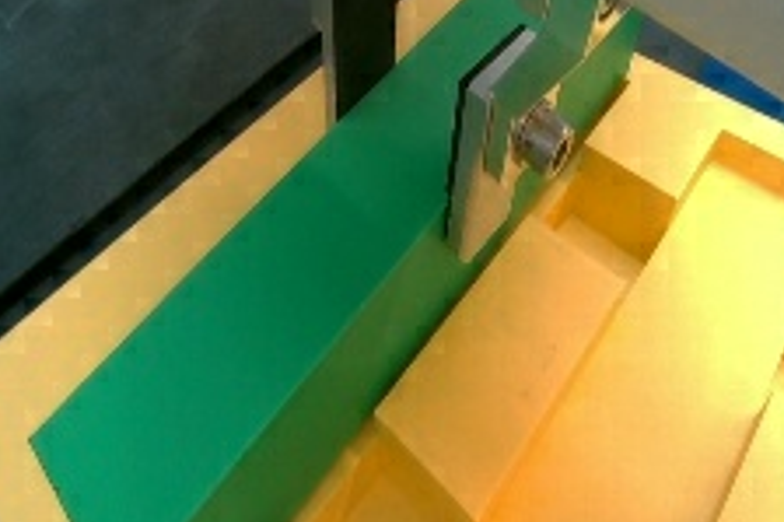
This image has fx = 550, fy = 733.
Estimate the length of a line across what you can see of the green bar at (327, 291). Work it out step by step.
Physical span ≈ 5.1 cm
Edge pixels: (247, 221), (407, 362)
Span in pixels = sqrt((407 - 247)^2 + (362 - 221)^2) = 213 px
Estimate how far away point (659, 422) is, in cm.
14.3
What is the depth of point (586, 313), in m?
0.151
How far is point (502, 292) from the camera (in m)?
0.157
